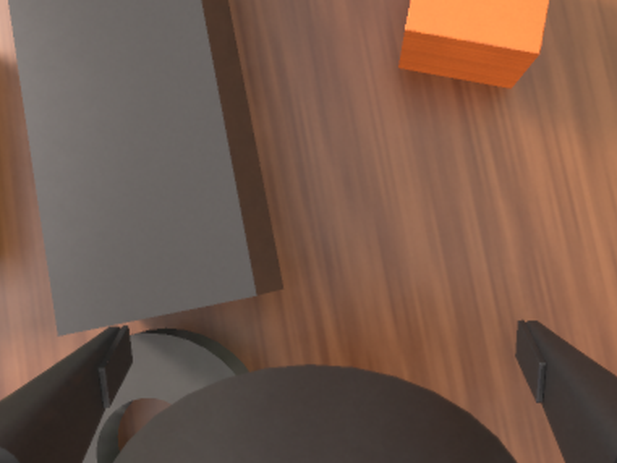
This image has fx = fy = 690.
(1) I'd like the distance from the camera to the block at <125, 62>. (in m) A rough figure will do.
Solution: 0.18 m
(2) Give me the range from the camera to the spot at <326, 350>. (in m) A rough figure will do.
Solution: 0.24 m
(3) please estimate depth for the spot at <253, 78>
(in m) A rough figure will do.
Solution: 0.24 m
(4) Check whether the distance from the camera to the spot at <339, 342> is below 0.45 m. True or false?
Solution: True
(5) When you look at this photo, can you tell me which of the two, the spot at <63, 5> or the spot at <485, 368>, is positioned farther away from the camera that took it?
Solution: The spot at <485, 368>
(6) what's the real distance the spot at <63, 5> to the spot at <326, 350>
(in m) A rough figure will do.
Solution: 0.13 m
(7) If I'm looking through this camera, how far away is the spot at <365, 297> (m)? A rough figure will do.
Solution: 0.24 m
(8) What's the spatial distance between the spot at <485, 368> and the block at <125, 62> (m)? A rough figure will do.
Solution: 0.15 m
